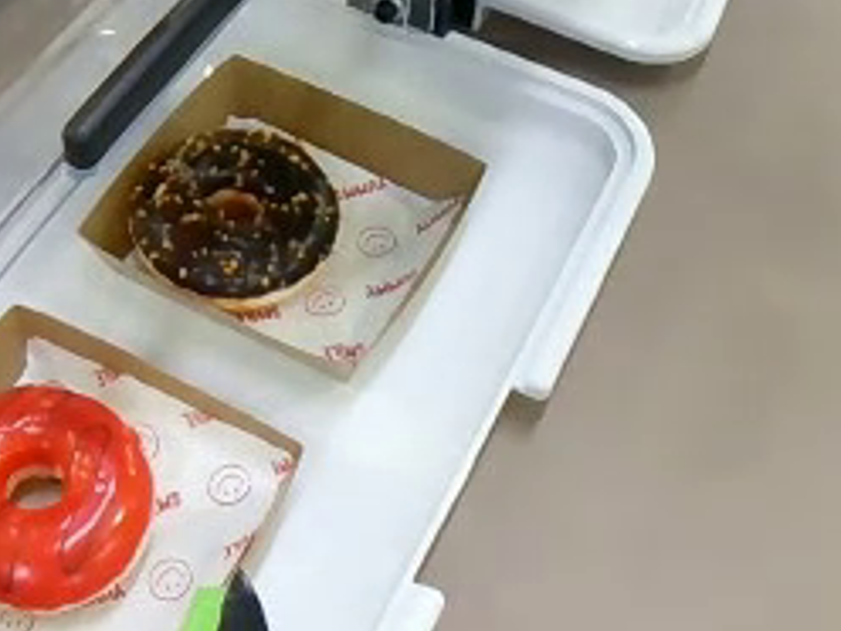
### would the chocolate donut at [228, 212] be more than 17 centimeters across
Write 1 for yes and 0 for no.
0

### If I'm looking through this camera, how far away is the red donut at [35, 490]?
Somewhere near 44.6 centimeters.

